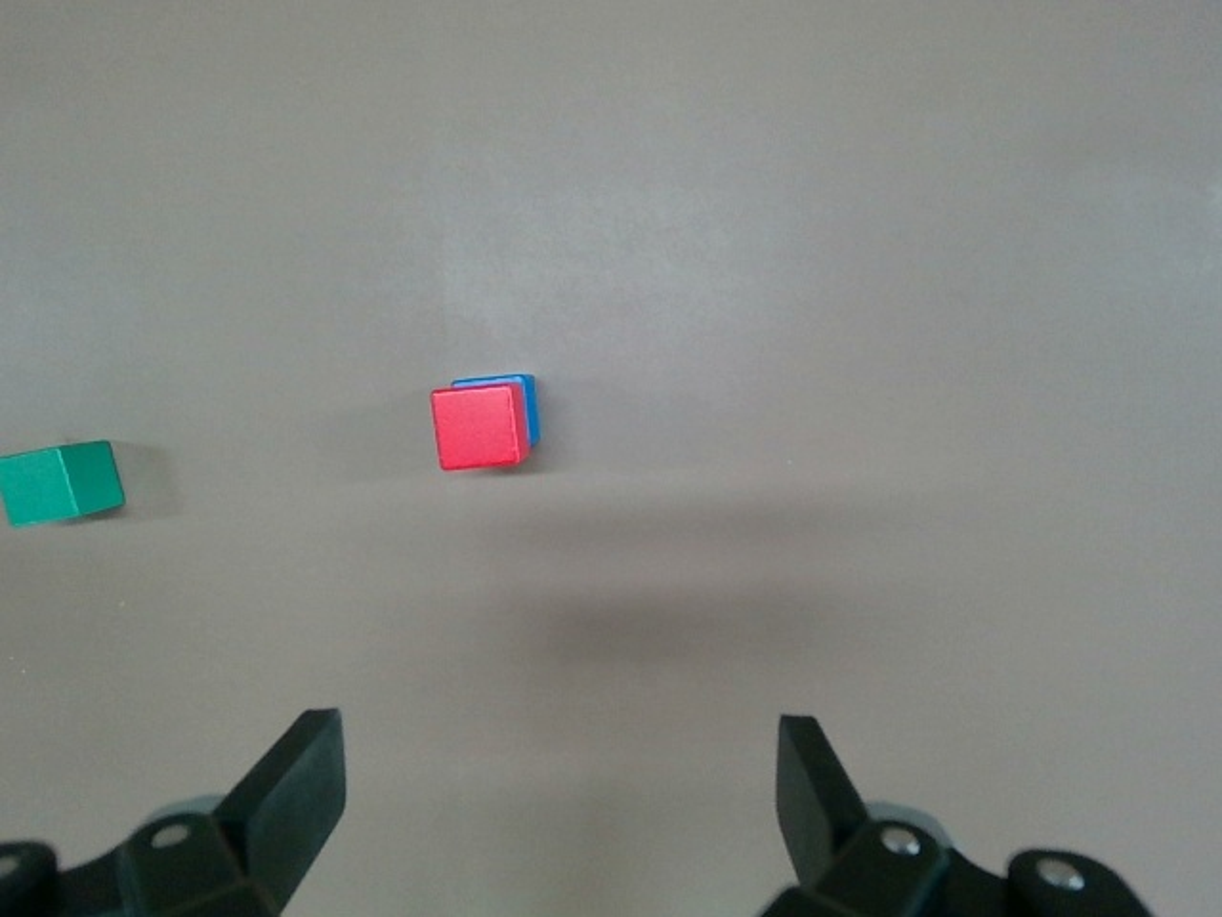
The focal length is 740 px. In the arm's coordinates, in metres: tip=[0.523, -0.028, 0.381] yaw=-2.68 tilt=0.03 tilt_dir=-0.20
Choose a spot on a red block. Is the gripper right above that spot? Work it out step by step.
Red block: pixel (482, 419)
Going straight down, the gripper lands at: (609, 492)
Error right in the image ~ -0.073 m
Error up in the image ~ 0.059 m
Image right, in the arm's axes = (cos(yaw), sin(yaw)) = (cos(-2.68), sin(-2.68)) = (-0.895, -0.445)
Image up, in the arm's axes = (-sin(yaw), cos(yaw)) = (0.445, -0.895)
Move = error right * image right + error up * image up = -0.073 * (-0.895, -0.445) + 0.059 * (0.445, -0.895) = (0.092, -0.020) m
Target = tip + move = (0.523, -0.028) + (0.092, -0.020) = (0.615, -0.048) m
Length of the move = sqrt(0.092**2 + (-0.020)**2) = 0.094 m
Lined up (within 0.02 m)? 0.094 >= 0.02, so no
